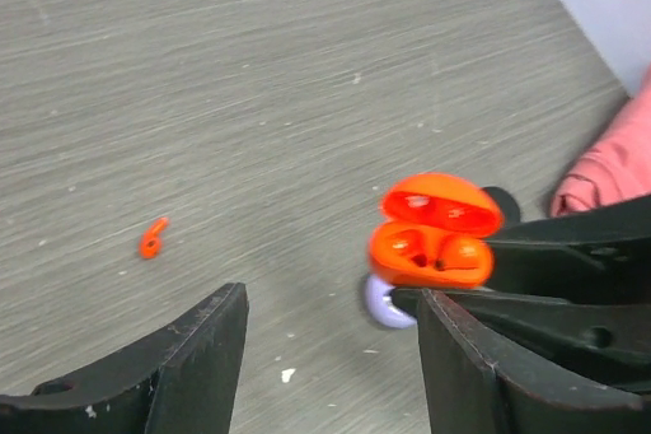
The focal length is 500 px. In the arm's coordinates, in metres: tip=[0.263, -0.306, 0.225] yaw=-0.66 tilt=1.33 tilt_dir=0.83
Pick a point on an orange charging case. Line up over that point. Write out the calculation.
Orange charging case: pixel (429, 245)
Going straight down, the gripper lands at: (234, 390)
Error right in the image ~ 0.047 m
Error up in the image ~ 0.033 m
Image right, in the arm's axes = (cos(yaw), sin(yaw)) = (cos(-0.66), sin(-0.66)) = (0.790, -0.613)
Image up, in the arm's axes = (-sin(yaw), cos(yaw)) = (0.613, 0.790)
Move = error right * image right + error up * image up = 0.047 * (0.790, -0.613) + 0.033 * (0.613, 0.790) = (0.057, -0.003) m
New position = tip + move = (0.263, -0.306) + (0.057, -0.003) = (0.320, -0.309) m
Length of the move = sqrt(0.057**2 + (-0.003)**2) = 0.057 m
Lined up already (within 0.02 m)? 0.057 >= 0.02, so no
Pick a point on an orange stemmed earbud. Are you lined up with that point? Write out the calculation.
Orange stemmed earbud: pixel (151, 243)
Going straight down, the gripper lands at: (234, 390)
Error right in the image ~ -0.066 m
Error up in the image ~ 0.091 m
Image right, in the arm's axes = (cos(yaw), sin(yaw)) = (cos(-0.66), sin(-0.66)) = (0.790, -0.613)
Image up, in the arm's axes = (-sin(yaw), cos(yaw)) = (0.613, 0.790)
Move = error right * image right + error up * image up = -0.066 * (0.790, -0.613) + 0.091 * (0.613, 0.790) = (0.004, 0.112) m
New position = tip + move = (0.263, -0.306) + (0.004, 0.112) = (0.267, -0.194) m
Length of the move = sqrt(0.004**2 + 0.112**2) = 0.112 m
Lined up (within 0.02 m)? 0.112 >= 0.02, so no
